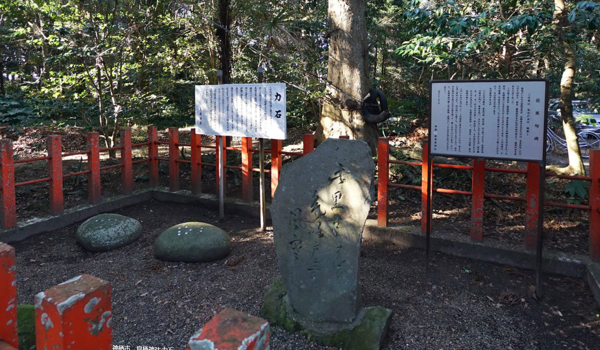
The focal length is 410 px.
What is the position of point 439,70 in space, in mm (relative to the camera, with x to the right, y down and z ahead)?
(4412, -3307, 13078)

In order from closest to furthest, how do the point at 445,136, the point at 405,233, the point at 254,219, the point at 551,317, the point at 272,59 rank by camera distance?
the point at 551,317, the point at 445,136, the point at 405,233, the point at 254,219, the point at 272,59

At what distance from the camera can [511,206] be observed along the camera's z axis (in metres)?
6.25

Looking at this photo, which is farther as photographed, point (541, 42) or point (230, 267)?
point (541, 42)

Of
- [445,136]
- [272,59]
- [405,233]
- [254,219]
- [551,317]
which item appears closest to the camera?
[551,317]

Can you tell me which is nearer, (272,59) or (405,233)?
(405,233)

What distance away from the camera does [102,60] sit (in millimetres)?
7328

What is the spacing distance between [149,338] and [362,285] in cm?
191

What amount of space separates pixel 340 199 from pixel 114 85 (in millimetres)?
6634

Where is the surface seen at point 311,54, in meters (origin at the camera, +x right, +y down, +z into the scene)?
(0.24, -2.46, 8.48)

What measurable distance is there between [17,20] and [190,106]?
6.54 m

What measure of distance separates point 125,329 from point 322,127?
4.64 metres

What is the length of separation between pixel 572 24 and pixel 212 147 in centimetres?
560

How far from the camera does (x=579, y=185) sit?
621cm

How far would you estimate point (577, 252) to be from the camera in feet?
14.5

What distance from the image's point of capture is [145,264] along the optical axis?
448cm

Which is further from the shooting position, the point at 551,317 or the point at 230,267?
the point at 230,267

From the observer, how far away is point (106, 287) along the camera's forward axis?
1.18m

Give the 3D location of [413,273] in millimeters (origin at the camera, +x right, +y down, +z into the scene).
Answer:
(1160, 1006, 4242)

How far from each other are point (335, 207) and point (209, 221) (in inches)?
127

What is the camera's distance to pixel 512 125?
12.4 feet

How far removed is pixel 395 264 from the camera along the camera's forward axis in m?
4.47

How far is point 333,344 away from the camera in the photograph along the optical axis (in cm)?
303
